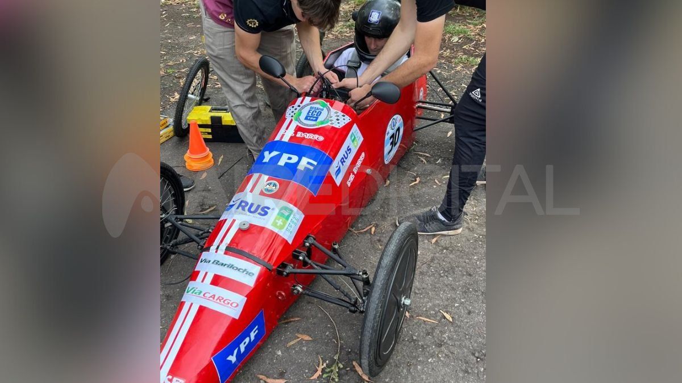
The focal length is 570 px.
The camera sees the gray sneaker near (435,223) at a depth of 2.84 metres.
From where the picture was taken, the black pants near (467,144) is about 2.55 metres away.
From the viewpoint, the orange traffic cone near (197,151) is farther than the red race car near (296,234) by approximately 1.13 metres.
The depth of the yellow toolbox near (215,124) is 3.50 metres.
